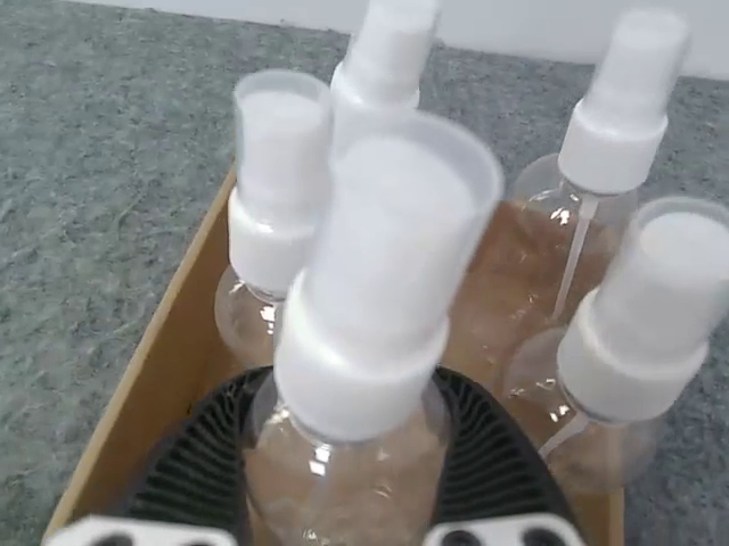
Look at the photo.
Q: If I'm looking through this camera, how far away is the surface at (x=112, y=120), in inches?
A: around 12.0 inches
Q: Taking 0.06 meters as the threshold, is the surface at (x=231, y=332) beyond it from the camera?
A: yes
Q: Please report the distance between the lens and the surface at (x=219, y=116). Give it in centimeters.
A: around 31.1 centimeters
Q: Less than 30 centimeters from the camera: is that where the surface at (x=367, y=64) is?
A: yes
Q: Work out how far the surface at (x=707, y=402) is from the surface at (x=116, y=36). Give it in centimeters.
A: around 40.6 centimeters
